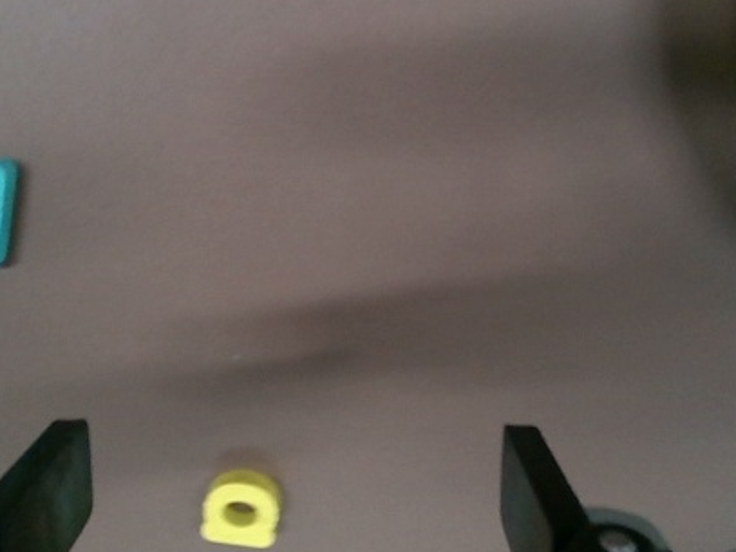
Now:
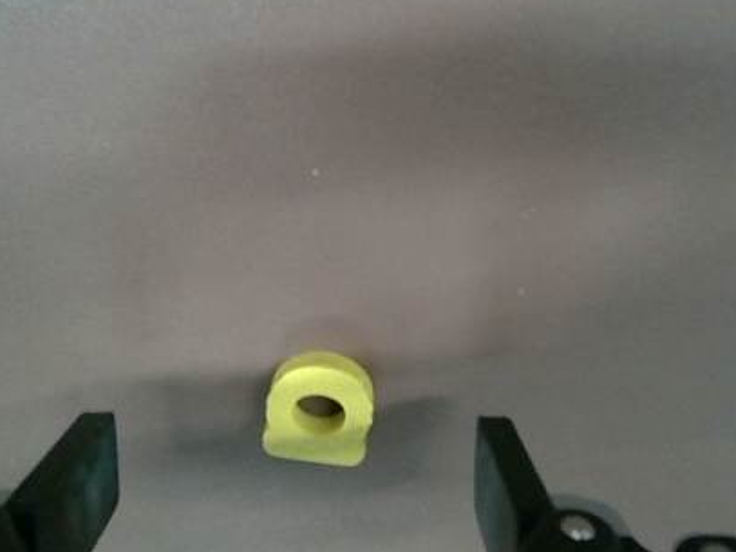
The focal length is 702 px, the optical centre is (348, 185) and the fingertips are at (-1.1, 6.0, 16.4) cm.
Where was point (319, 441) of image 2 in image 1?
[241, 531]
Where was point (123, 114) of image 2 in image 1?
[117, 320]
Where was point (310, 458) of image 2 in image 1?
[234, 542]
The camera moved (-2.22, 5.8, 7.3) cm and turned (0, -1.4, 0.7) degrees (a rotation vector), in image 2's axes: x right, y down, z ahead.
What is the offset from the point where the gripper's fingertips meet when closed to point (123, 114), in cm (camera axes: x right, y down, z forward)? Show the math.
Same point in image 1: (117, 320)
Lens distortion: small
With the camera's turn undone = (117, 320) rotated by (0, 1.4, -0.7) degrees = (138, 322)
Parallax in y = 322 - 114 = 208 px
Pixels from centre = 322 - 185 = 137 px
Depth = (focal length × move down - pixels from centre × move ahead) / parallax = (702 × 5.8 - 137 × 7.3) / 208 = (4071.6 - 1000.1) / 208 = 3071.5 / 208 = 14.8 cm
Right of the camera = (x - centre x) × depth / focal length = (123 - 348) × 14.8 / 702 = -4.7 cm
Down from the camera = (y - centre y) × depth / focal length = (114 - 185) × 14.8 / 702 = -1.5 cm
From the fingertips = (right, down, depth) - fingertips = (-4.7, -1.5, 14.8) - (-1.1, 6.0, 16.4) = (-3.6, -7.5, -1.6) cm
Is that point where the fingertips would close? no
